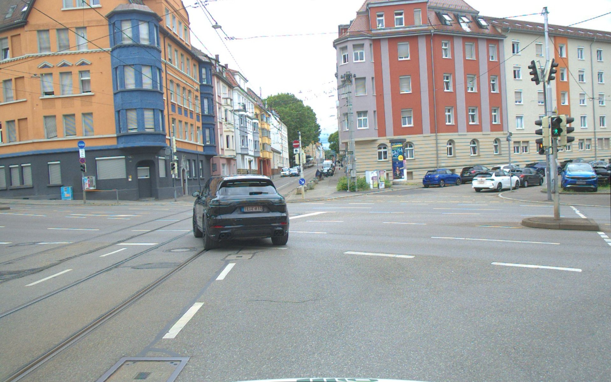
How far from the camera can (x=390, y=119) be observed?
176 ft

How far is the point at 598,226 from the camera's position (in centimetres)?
1416

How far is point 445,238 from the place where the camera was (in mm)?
12963

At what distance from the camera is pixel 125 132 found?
40841 mm

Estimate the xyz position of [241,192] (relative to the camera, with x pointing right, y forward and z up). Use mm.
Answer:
(-1499, 11076, -96)

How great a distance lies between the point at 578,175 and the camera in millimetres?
29693

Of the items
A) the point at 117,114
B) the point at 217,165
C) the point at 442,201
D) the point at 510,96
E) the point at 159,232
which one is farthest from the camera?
the point at 217,165

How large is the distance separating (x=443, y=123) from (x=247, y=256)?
4630cm

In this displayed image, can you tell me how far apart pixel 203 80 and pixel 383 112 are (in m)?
21.1

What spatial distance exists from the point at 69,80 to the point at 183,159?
12.2m

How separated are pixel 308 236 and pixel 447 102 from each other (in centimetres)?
4387

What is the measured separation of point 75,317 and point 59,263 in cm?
567

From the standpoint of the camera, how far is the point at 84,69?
42.0 metres

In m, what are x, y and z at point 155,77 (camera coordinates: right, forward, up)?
(-12.52, 41.61, 8.49)

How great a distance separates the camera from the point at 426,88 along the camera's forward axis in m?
53.4

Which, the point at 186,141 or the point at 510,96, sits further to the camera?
the point at 510,96

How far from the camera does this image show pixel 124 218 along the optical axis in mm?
22774

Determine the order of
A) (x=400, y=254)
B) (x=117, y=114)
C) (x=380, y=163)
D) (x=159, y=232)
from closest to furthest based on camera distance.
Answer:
(x=400, y=254), (x=159, y=232), (x=117, y=114), (x=380, y=163)

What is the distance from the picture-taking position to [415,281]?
26.9 ft

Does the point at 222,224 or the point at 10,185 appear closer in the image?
the point at 222,224

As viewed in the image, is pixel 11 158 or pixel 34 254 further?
pixel 11 158

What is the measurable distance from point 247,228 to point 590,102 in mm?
66217

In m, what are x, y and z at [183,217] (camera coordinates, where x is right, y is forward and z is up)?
(-5.56, 22.42, -1.22)
